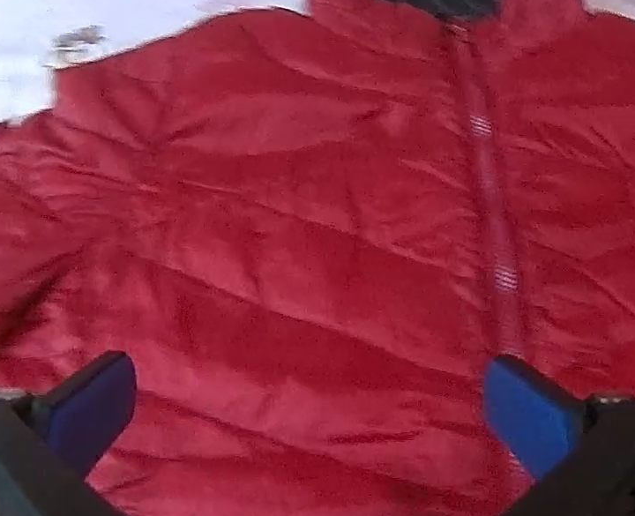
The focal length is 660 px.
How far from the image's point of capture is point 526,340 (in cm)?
24.1

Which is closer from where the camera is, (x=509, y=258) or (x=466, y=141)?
(x=509, y=258)

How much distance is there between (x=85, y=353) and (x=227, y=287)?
2.49 inches

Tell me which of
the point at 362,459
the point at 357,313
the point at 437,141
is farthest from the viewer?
the point at 437,141

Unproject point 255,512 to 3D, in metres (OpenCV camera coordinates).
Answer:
(-0.020, 0.083, 0.202)

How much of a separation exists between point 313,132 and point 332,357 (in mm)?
121

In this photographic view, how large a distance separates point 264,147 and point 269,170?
1.5cm

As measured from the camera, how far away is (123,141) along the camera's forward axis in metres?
0.313

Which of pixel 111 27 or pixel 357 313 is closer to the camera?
pixel 357 313

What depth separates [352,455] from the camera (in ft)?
0.701

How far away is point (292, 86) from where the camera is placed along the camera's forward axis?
323mm

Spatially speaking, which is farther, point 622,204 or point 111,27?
point 111,27

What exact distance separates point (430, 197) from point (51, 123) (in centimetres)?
20.1

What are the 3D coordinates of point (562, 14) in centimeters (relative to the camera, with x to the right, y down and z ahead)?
(14.9, -14.5, 35.8)

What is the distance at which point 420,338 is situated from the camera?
0.243 meters

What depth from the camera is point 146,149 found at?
1.018 feet

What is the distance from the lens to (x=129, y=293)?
26.2cm

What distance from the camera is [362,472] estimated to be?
21.0cm

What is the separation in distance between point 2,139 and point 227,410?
0.204 meters

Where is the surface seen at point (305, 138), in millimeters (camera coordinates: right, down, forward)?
(-6, -57, 310)

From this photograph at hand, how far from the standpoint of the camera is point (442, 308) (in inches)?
9.90

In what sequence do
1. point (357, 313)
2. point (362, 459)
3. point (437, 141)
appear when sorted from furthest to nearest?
point (437, 141) → point (357, 313) → point (362, 459)

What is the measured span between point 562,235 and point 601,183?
4.1 cm
